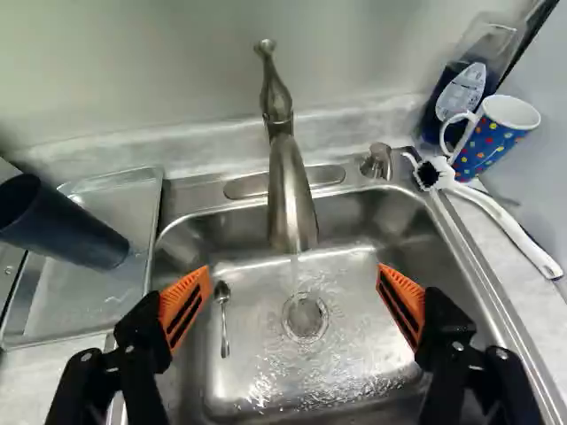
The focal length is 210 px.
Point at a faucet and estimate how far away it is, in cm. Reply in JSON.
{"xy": [289, 196], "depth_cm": 19.4}
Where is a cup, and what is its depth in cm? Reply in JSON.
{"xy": [66, 225], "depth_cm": 27.7}
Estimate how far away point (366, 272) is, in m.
0.57
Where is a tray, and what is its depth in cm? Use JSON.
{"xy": [72, 300], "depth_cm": 34.3}
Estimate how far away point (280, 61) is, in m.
0.36
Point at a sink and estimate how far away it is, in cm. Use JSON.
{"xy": [248, 350], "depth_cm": 49.1}
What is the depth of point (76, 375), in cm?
9.0
